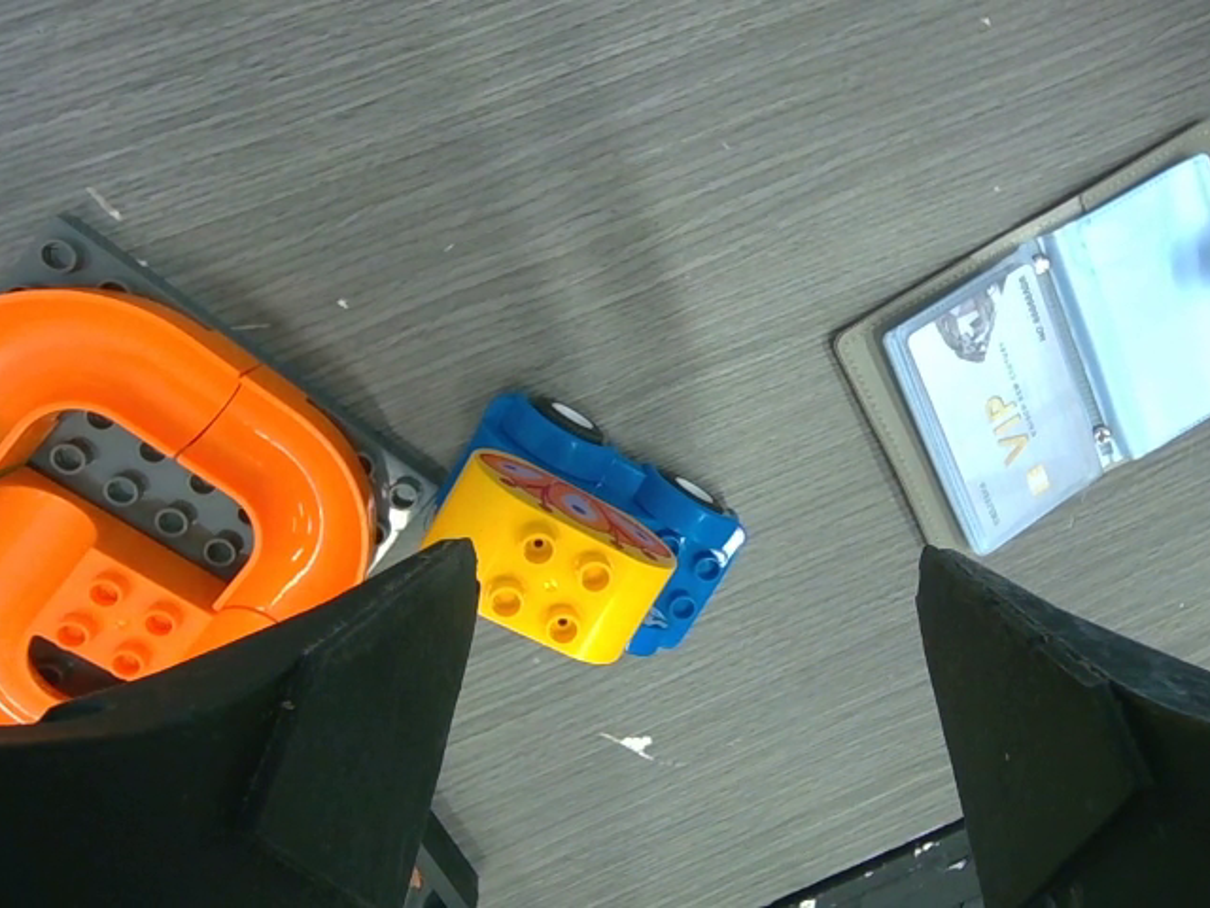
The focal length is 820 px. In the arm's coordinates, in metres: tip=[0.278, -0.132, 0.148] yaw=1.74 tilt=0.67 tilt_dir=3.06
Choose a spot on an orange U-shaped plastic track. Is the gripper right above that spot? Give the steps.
Orange U-shaped plastic track: at (38, 568)
Going straight down, the gripper lands at: (620, 420)
Offset right in the picture ≈ -0.166 m
Offset up in the picture ≈ -0.031 m
Picture right, in the arm's axes = (cos(yaw), sin(yaw)) = (cos(1.74), sin(1.74)) = (-0.168, 0.986)
Picture up, in the arm's axes = (-sin(yaw), cos(yaw)) = (-0.986, -0.168)
Move = offset right × picture right + offset up × picture up = -0.166 × (-0.168, 0.986) + (-0.031) × (-0.986, -0.168) = (0.058, -0.158) m
Target = tip + move = (0.278, -0.132) + (0.058, -0.158) = (0.336, -0.290) m
Distance to move = √(0.058² + (-0.158)²) = 0.168 m
Lined up (within 0.02 m)? 0.168 ≥ 0.02, so no
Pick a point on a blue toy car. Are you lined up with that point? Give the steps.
Blue toy car: at (534, 426)
Going straight down, the gripper lands at: (620, 420)
Offset right in the picture ≈ -0.029 m
Offset up in the picture ≈ 0.005 m
Picture right, in the arm's axes = (cos(yaw), sin(yaw)) = (cos(1.74), sin(1.74)) = (-0.168, 0.986)
Picture up, in the arm's axes = (-sin(yaw), cos(yaw)) = (-0.986, -0.168)
Move = offset right × picture right + offset up × picture up = -0.029 × (-0.168, 0.986) + 0.005 × (-0.986, -0.168) = (0.000, -0.029) m
Target = tip + move = (0.278, -0.132) + (0.000, -0.029) = (0.278, -0.161) m
Distance to move = √(0.000² + (-0.029)²) = 0.029 m
Lined up (within 0.02 m)? 0.029 ≥ 0.02, so no
